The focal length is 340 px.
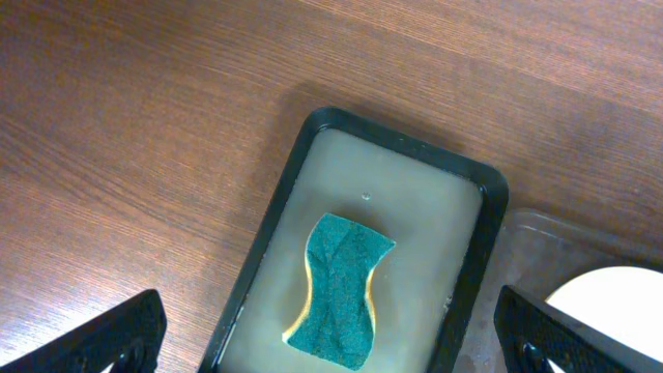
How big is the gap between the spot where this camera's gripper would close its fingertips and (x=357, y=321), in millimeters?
192

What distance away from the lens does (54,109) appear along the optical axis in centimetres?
34.3

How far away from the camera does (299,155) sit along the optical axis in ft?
1.049

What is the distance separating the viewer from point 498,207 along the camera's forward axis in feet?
0.969

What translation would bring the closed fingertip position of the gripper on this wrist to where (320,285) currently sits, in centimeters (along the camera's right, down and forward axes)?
(-0.9, 4.9, 18.6)

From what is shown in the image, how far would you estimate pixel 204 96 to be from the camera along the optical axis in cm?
34.5

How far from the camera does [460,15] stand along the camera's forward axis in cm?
36.1

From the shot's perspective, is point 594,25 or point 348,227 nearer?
point 348,227

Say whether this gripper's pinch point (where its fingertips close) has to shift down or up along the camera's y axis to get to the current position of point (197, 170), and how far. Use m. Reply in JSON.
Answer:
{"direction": "up", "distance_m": 0.050}

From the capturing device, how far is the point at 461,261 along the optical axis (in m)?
0.311

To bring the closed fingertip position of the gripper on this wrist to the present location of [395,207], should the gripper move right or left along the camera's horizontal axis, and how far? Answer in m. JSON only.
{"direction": "right", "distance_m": 0.061}

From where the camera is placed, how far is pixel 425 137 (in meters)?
0.336

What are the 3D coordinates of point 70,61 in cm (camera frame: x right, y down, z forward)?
(-27.7, -13.3, 35.3)

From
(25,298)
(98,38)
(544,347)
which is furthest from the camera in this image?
(98,38)

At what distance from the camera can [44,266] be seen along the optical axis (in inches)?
12.37

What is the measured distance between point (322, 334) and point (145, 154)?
0.242 m

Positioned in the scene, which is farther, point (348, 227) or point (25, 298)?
point (25, 298)

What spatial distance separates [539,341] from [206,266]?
29.2 centimetres

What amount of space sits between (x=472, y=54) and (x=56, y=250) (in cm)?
45.9

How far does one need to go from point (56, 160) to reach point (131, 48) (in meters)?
0.138

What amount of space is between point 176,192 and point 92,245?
3.63 inches

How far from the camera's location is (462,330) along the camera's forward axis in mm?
275

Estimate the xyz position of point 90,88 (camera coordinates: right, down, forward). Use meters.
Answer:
(-0.252, -0.103, 0.347)

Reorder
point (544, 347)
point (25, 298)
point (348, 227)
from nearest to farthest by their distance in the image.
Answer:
point (544, 347) → point (348, 227) → point (25, 298)

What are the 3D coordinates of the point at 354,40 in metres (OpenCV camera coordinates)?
(0.024, -0.155, 0.356)

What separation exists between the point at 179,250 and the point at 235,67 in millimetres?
193

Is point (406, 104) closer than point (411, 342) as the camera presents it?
No
